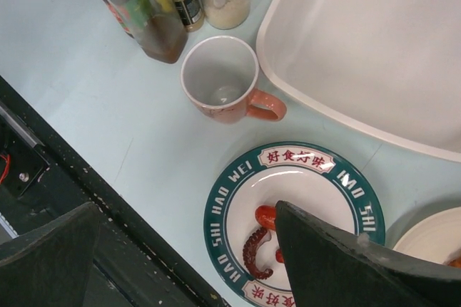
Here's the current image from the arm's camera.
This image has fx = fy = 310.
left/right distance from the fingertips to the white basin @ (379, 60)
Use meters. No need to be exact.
right: 0.24 meters
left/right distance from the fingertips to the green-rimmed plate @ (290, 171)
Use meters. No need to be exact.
right: 0.13 meters
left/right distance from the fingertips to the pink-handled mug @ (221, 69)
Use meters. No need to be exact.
right: 0.04 meters
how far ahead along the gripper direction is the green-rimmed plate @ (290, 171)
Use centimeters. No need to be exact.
16 centimeters
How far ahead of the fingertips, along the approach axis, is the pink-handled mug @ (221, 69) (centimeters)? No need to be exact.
25 centimeters
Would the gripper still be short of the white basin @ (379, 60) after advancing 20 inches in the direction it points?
no
